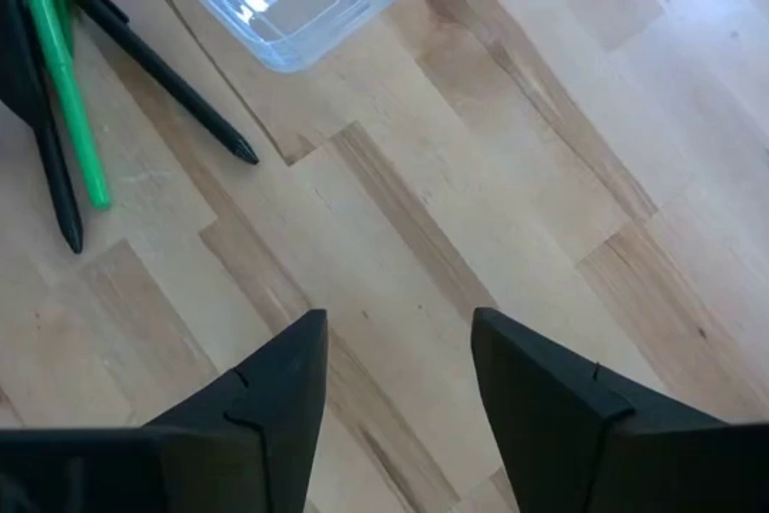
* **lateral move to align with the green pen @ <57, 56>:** 165 mm left
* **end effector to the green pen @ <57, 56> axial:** 154 mm
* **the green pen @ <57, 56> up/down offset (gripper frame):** 68 mm up
